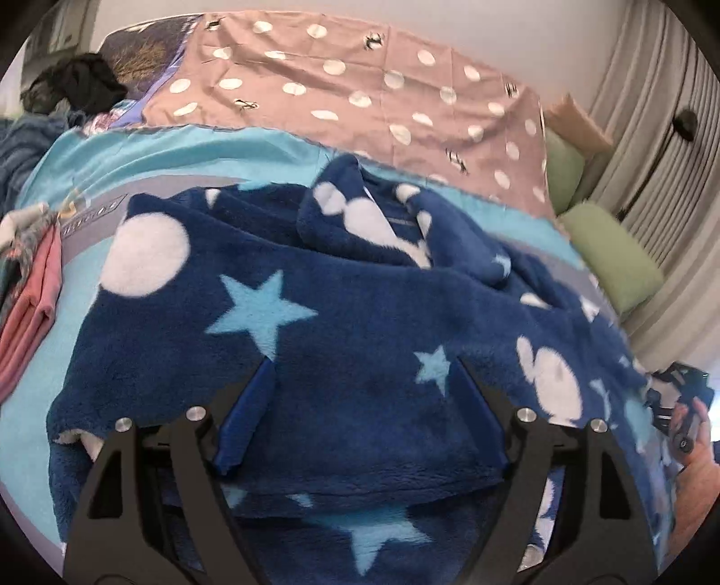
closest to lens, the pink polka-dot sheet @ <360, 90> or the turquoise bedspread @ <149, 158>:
The turquoise bedspread.
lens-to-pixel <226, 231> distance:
15.5cm.
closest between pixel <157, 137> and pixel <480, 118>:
Pixel <157, 137>.
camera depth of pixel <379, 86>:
72.9cm.
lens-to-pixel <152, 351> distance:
9.6cm.
